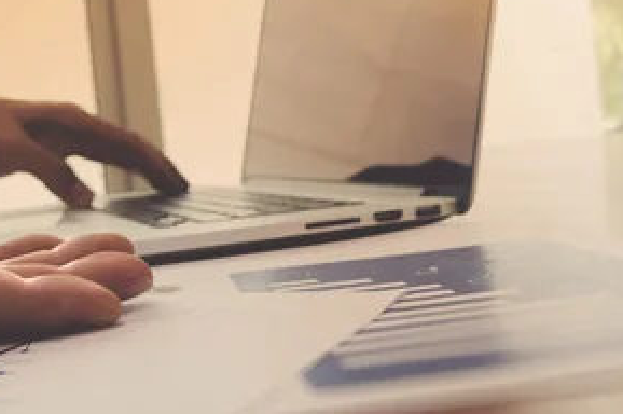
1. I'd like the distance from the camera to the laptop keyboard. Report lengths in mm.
890 millimetres or so.
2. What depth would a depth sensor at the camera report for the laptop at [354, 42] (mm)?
Close to 949 millimetres.
